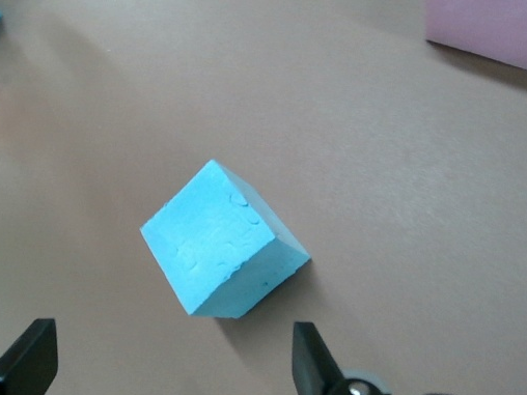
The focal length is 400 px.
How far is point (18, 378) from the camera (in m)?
0.118
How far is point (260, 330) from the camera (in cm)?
24.1
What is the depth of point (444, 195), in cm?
21.4
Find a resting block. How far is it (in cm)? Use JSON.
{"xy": [224, 250], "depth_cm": 20.2}
